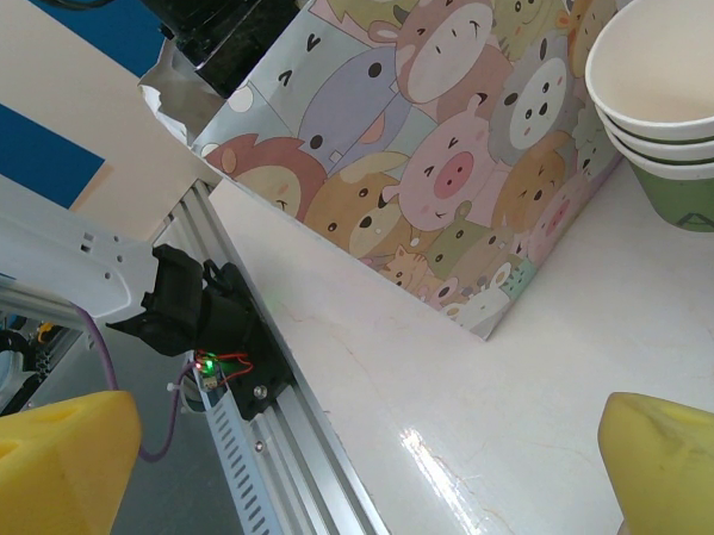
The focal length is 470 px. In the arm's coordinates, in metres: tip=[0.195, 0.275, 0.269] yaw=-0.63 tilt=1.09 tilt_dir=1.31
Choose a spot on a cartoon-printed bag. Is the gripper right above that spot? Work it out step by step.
Cartoon-printed bag: at (460, 142)
Spot straight below the gripper: (608, 478)
Offset right in the picture ~ -0.005 m
Offset up in the picture ~ 0.140 m
Picture right, in the arm's axes = (cos(yaw), sin(yaw)) = (cos(-0.63), sin(-0.63)) = (0.808, -0.589)
Picture up, in the arm's axes = (-sin(yaw), cos(yaw)) = (0.589, 0.808)
Move = offset right * picture right + offset up * picture up = -0.005 * (0.808, -0.589) + 0.140 * (0.589, 0.808) = (0.078, 0.116) m
Goal = tip + move = (0.195, 0.275) + (0.078, 0.116) = (0.273, 0.391) m
Length of the move = sqrt(0.078**2 + 0.116**2) = 0.140 m
Lined up (within 0.02 m)? 0.140 >= 0.02, so no
